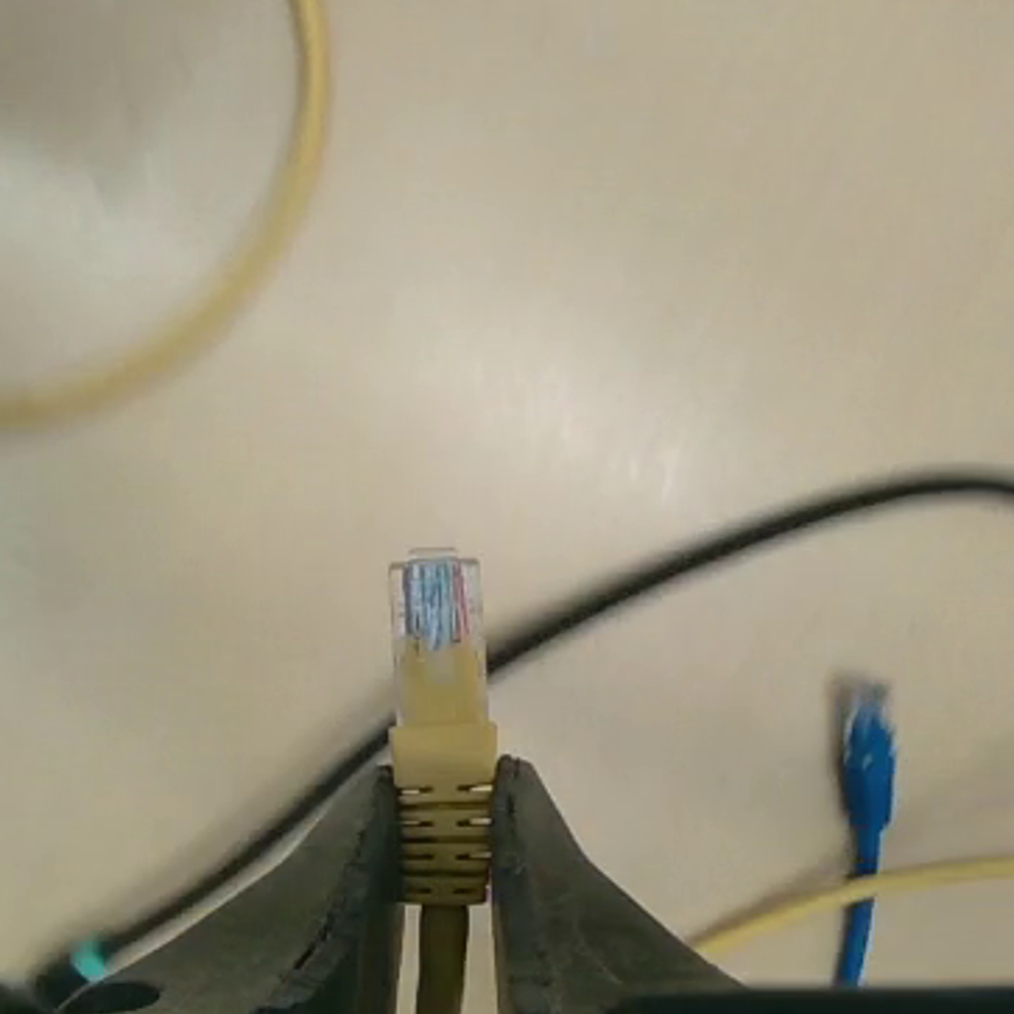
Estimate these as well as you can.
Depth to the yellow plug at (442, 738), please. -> It's roughly 5 in from the lens.
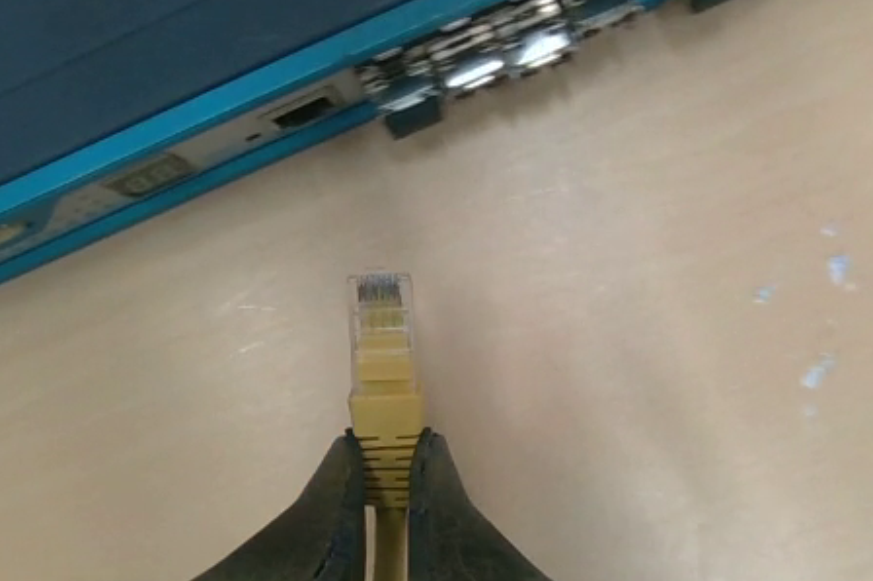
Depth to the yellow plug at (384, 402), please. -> It's roughly 5 in from the lens.
